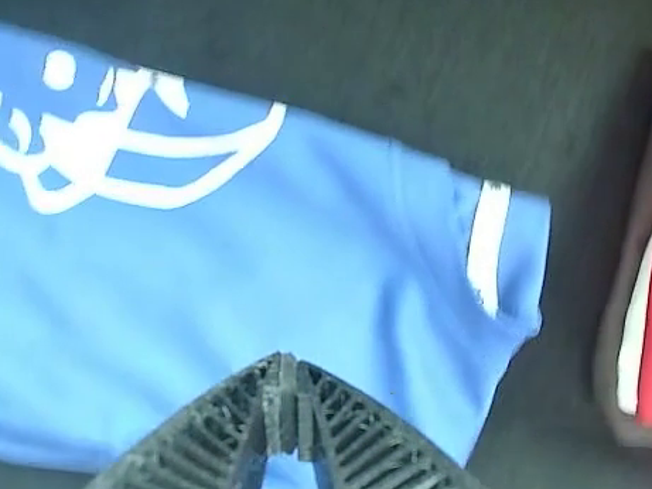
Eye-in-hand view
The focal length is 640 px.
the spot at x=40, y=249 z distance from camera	26 cm
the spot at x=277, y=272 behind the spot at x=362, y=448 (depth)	16 cm
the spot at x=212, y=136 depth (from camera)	26 cm
